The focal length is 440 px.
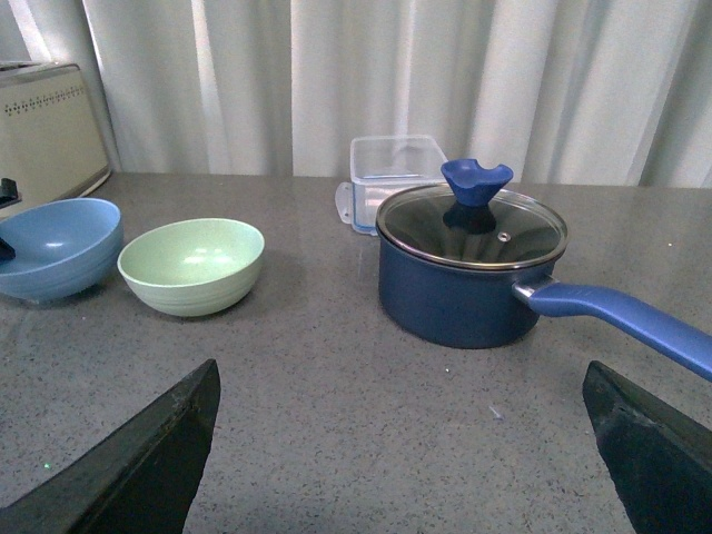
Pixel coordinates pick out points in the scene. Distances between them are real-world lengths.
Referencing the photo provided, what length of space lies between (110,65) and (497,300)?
690 millimetres

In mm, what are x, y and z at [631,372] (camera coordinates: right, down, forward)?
(228, 83, 366)

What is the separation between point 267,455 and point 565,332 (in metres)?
0.286

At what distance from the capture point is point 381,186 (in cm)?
54.2

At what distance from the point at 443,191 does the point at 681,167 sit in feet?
1.827

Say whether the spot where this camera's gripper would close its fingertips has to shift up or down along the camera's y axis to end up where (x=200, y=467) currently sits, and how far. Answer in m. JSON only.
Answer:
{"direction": "down", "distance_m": 0.017}

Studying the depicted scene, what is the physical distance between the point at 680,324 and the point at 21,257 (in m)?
0.589

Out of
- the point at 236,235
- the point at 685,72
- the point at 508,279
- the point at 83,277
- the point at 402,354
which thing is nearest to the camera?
the point at 508,279

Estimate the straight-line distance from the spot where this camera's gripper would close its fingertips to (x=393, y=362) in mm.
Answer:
281

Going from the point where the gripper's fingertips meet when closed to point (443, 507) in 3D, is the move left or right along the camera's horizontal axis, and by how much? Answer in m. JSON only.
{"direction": "right", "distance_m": 0.044}

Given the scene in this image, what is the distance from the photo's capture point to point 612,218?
0.634m

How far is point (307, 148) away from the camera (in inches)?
29.67

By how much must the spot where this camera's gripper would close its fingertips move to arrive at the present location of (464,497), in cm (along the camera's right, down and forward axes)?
(5.9, 11.7, 17.2)

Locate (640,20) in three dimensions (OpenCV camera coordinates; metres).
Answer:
(0.404, -0.360, 0.626)

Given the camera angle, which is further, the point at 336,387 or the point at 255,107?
the point at 255,107

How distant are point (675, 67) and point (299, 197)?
0.603 meters

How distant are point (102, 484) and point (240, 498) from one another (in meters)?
0.238

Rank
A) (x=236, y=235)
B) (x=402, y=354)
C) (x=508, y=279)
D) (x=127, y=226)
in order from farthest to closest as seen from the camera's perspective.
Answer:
1. (x=127, y=226)
2. (x=236, y=235)
3. (x=402, y=354)
4. (x=508, y=279)

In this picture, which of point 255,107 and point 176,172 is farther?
point 176,172

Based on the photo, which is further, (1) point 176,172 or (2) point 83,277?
(1) point 176,172

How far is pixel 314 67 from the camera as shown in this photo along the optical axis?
680mm

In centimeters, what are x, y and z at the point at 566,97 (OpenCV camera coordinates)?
(33.1, -27.7, 69.4)

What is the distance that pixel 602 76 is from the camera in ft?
2.189

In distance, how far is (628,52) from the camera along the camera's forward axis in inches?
25.53

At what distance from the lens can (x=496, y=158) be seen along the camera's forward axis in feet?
2.393

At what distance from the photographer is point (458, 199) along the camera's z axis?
39.4cm

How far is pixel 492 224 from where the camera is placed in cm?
39.5
